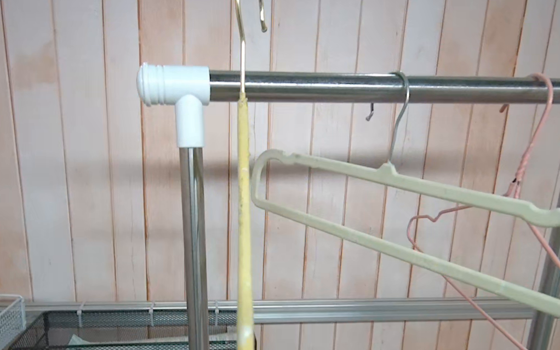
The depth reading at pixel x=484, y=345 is 729 millimeters.
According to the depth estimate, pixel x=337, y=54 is 657 millimeters from the camera.
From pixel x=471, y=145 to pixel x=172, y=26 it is 547 millimeters.
